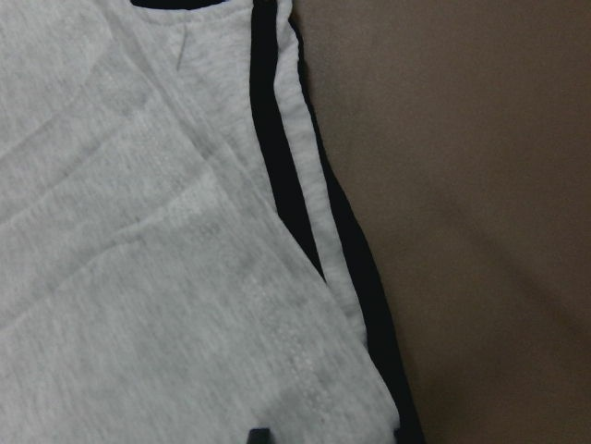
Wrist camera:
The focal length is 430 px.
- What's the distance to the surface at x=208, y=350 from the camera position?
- 16 cm
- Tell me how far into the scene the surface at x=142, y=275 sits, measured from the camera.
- 17 cm
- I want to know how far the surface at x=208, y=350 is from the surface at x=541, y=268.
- 12 cm
